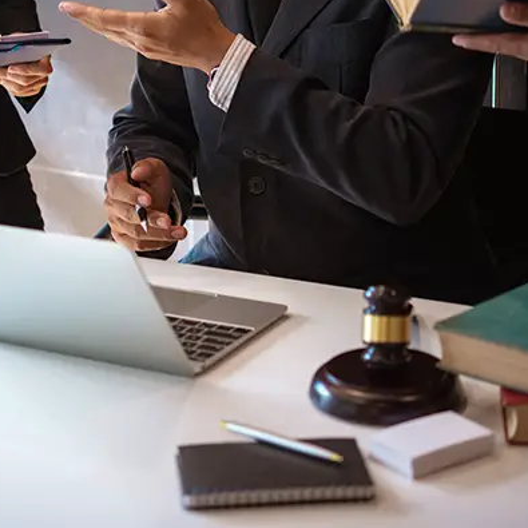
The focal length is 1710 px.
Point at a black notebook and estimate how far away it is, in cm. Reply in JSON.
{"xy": [270, 475], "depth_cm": 129.4}
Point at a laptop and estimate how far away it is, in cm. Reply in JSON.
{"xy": [68, 296], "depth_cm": 144.0}
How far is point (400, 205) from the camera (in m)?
1.818
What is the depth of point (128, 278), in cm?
137.5
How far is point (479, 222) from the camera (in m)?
1.996
